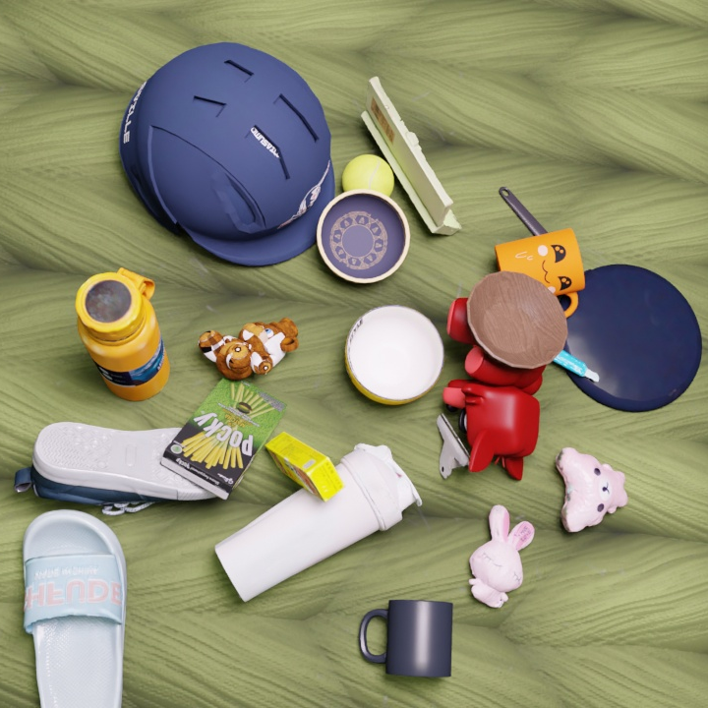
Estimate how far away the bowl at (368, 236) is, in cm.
111.0
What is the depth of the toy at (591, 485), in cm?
107.7
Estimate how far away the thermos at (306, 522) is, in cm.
99.7
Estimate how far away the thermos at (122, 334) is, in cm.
94.9
